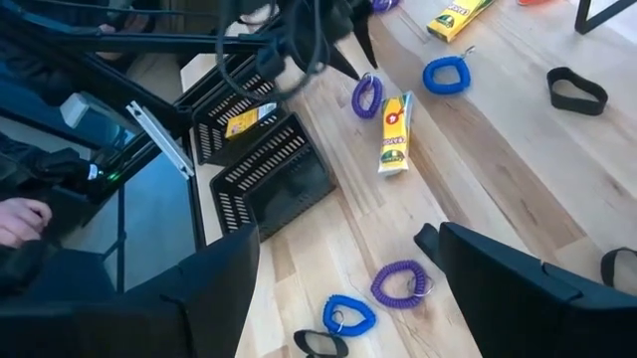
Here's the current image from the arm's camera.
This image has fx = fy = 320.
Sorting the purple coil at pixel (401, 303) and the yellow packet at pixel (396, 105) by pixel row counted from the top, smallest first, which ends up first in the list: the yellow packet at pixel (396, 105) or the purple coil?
The yellow packet.

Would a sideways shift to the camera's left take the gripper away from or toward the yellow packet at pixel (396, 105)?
Away from.

